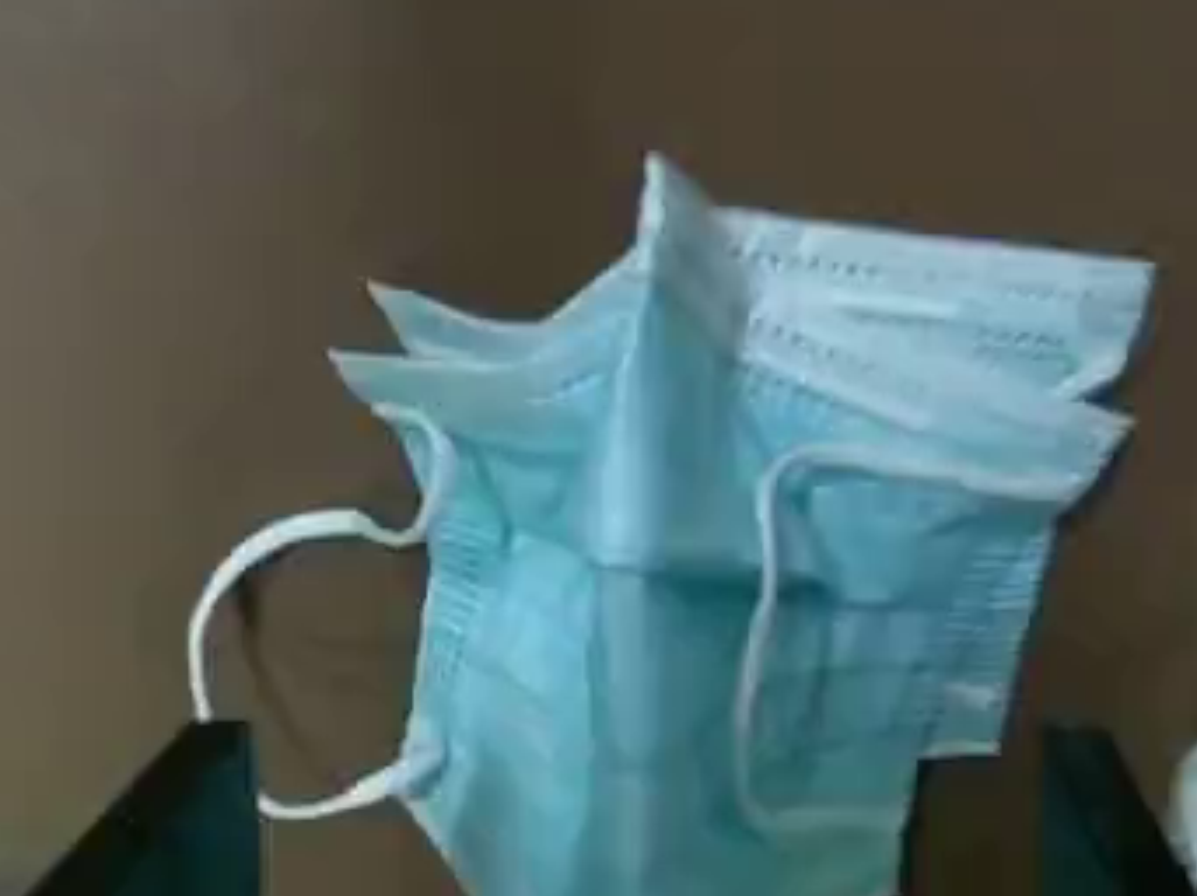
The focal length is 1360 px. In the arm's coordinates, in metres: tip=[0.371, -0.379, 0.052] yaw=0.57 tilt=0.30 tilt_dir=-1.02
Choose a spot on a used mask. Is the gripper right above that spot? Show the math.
Used mask: at (712, 561)
Spot straight below the gripper: (673, 561)
Offset right in the picture ≈ 0.005 m
Offset up in the picture ≈ -0.002 m
Picture right, in the arm's axes = (cos(yaw), sin(yaw)) = (cos(0.57), sin(0.57)) = (0.842, 0.540)
Picture up, in the arm's axes = (-sin(yaw), cos(yaw)) = (-0.540, 0.842)
Move = offset right × picture right + offset up × picture up = 0.005 × (0.842, 0.540) + (-0.002) × (-0.540, 0.842) = (0.005, 0.001) m
Target = tip + move = (0.371, -0.379) + (0.005, 0.001) = (0.376, -0.378) m
Length of the move = √(0.005² + 0.001²) = 0.005 m
Lined up (within 0.02 m)? 0.005 < 0.02, so yes
